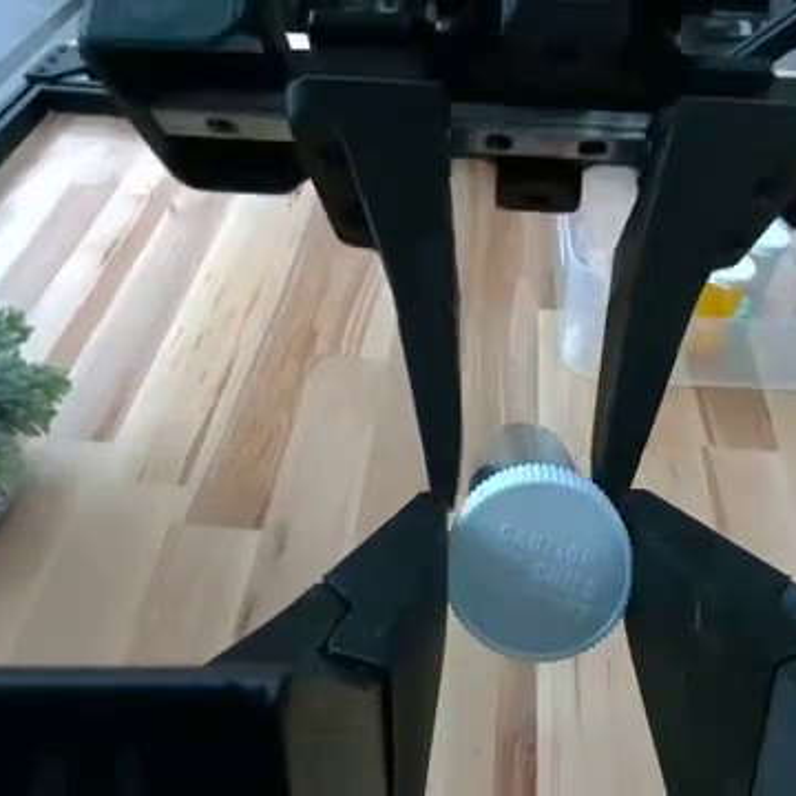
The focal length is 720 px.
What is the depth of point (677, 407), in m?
0.41
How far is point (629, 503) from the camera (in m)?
0.10
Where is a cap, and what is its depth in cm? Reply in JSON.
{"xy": [540, 542], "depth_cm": 9.6}
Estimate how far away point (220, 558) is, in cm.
33.3
